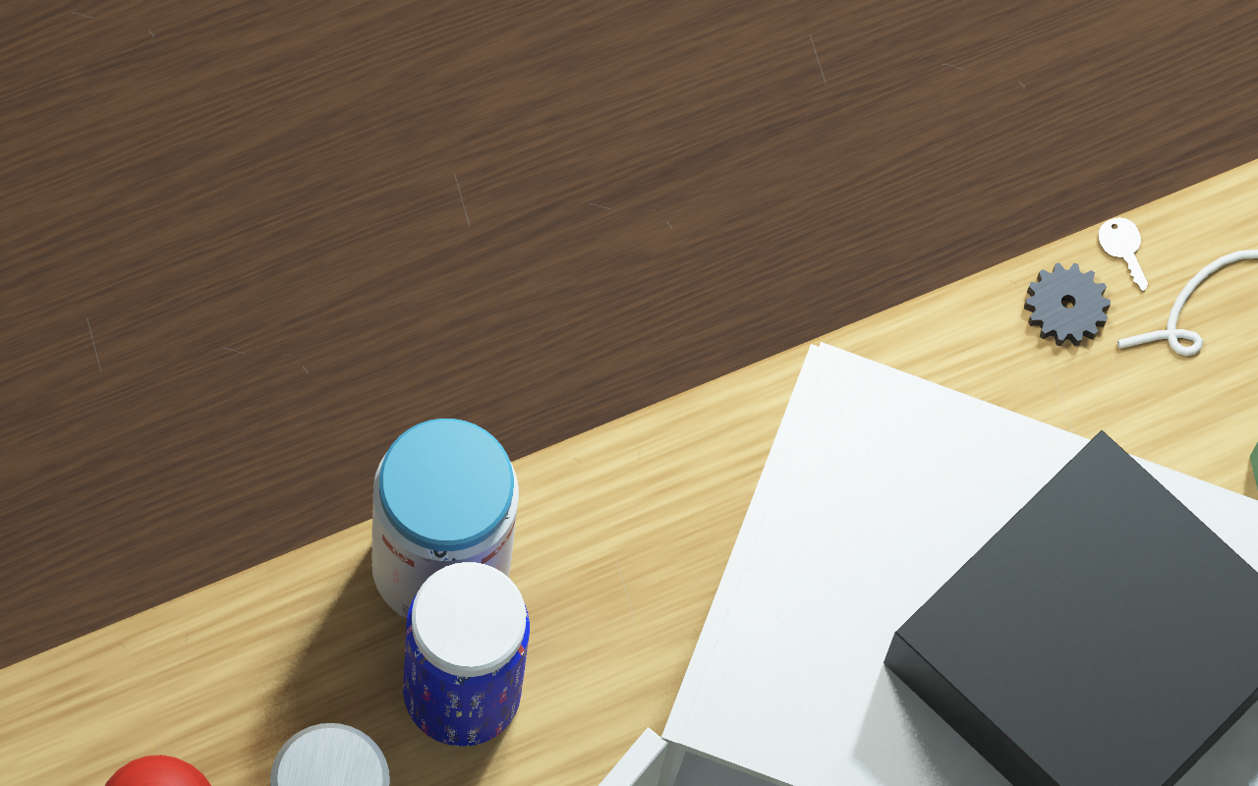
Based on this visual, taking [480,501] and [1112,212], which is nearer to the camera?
[480,501]

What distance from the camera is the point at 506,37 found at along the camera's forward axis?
12.385 feet

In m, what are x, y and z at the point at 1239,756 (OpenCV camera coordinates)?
(0.333, 0.198, 2.547)

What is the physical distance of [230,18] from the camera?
3766 mm

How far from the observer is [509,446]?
3.651 metres

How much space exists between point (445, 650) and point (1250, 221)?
0.612 m

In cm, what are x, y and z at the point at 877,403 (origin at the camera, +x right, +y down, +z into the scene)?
(13.9, 0.6, 260.7)

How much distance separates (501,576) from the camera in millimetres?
2603

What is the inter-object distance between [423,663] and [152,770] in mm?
171

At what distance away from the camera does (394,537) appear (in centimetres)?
262.4

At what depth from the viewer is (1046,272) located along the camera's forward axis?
2836 millimetres

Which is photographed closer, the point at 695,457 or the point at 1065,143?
the point at 695,457

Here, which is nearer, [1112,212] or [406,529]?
[406,529]

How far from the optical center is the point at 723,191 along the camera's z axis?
373.9 cm

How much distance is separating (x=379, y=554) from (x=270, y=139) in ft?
3.612

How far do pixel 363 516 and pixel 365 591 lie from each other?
0.877 meters

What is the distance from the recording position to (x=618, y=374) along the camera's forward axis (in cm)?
367.8
